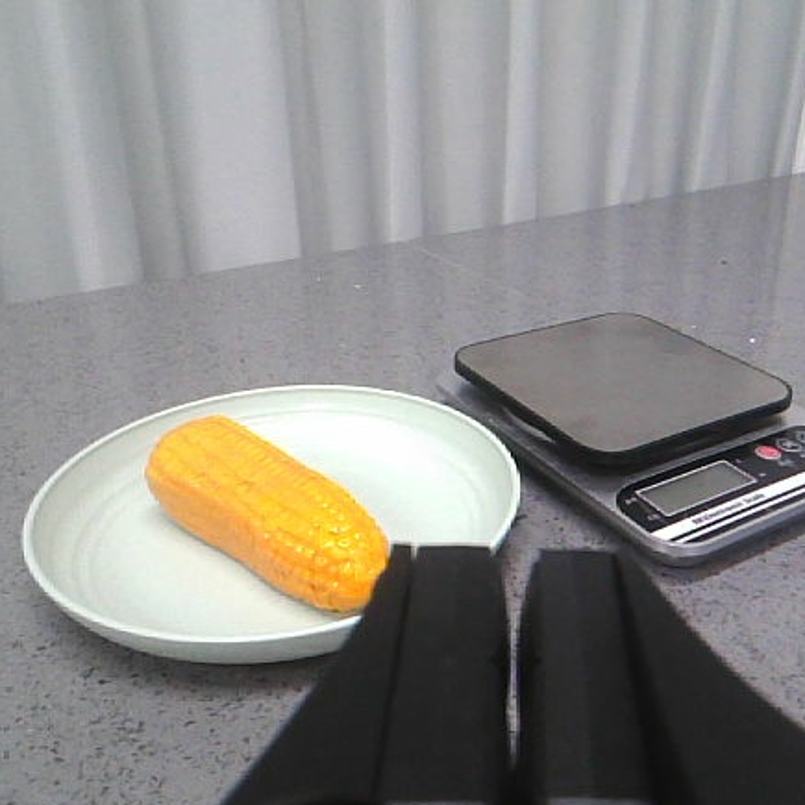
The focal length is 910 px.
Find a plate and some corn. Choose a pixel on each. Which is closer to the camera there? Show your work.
Plate: at (424, 467), depth: about 42.9 cm
Corn: at (239, 491), depth: about 35.7 cm
Depths: 35.7 < 42.9
Closer to the camera: corn
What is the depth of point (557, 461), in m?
0.418
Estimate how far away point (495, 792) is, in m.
0.074
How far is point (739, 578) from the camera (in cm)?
37.0
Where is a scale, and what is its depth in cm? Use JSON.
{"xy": [691, 463], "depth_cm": 41.5}
